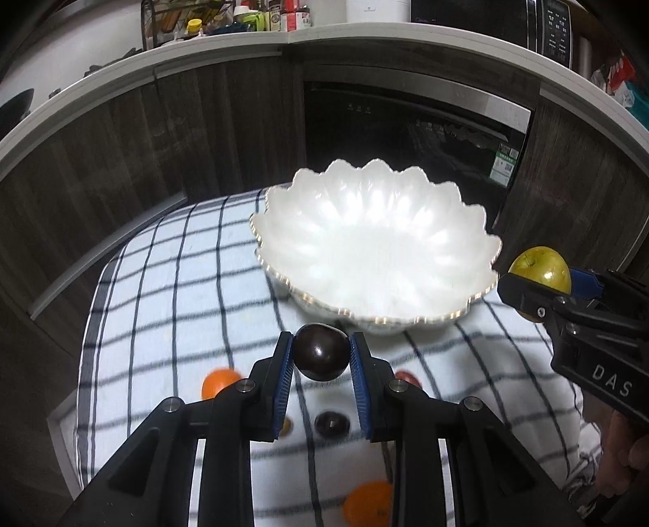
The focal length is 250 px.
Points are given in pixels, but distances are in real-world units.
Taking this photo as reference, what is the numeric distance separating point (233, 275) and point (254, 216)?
8.0 cm

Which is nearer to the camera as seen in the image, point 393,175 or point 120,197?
point 393,175

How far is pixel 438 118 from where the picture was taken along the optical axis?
420 mm

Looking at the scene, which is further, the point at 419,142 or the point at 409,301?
the point at 419,142

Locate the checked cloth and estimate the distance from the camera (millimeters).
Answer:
(161, 283), 282 millimeters

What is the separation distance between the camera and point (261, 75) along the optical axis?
0.529m

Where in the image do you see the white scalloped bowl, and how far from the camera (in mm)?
(429,226), 337 mm

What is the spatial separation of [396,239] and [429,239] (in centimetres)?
4.8

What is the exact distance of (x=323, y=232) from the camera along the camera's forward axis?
0.343 m

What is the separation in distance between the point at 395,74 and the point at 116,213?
2.346ft

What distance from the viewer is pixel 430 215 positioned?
33.8 centimetres

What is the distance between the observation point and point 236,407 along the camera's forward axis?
0.060m

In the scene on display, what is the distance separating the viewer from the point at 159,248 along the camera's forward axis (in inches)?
13.02

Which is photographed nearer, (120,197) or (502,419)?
(502,419)

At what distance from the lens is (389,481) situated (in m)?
0.138

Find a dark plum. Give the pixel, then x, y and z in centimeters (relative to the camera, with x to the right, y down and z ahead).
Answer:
(321, 350), at (-0.1, 3.9, 10.8)

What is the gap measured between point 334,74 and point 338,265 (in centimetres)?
54.0

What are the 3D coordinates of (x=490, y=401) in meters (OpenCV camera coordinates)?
(0.161, 0.130, 0.175)

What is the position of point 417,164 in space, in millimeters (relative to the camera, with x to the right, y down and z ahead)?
(217, -234, 528)

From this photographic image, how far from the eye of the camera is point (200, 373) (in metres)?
0.205
